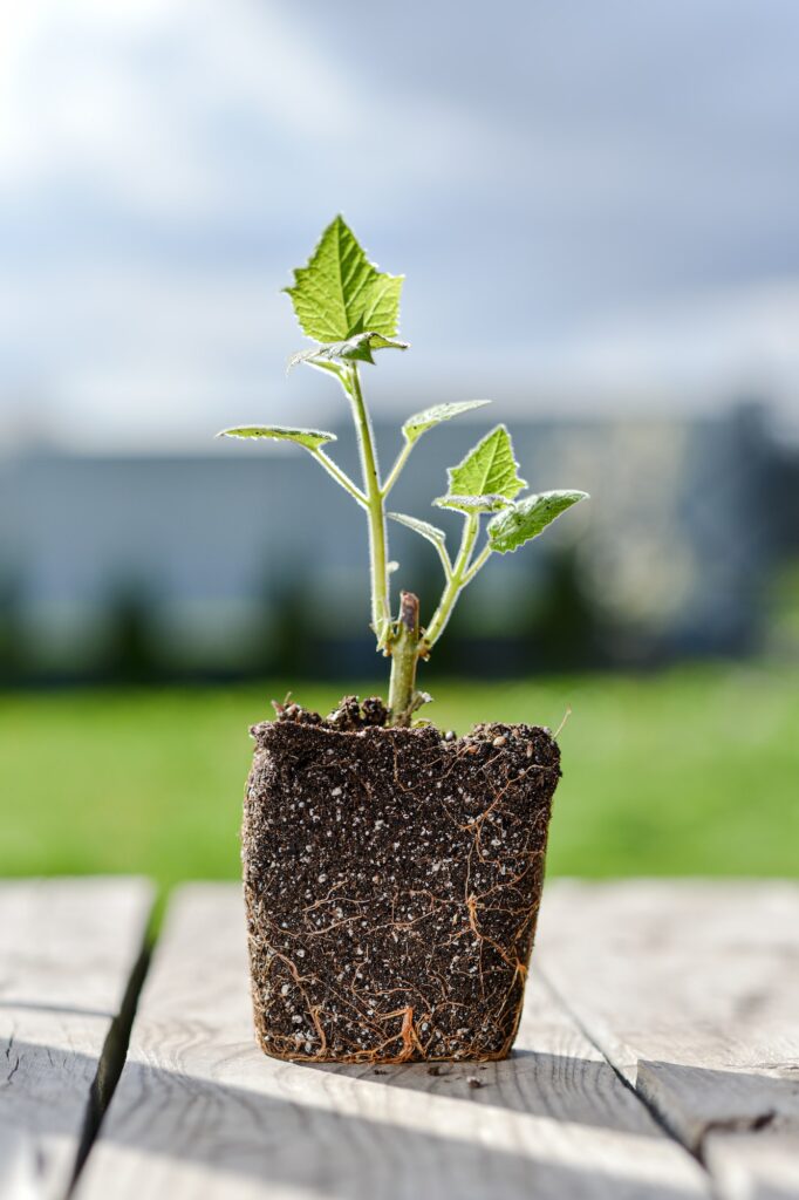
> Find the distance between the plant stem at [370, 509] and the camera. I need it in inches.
18.3
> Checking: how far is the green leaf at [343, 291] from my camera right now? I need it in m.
0.465
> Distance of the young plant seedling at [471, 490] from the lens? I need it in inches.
19.2
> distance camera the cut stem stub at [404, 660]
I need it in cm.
46.4
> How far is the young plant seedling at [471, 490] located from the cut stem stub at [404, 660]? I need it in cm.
5.3
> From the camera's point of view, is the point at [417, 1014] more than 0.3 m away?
Yes.
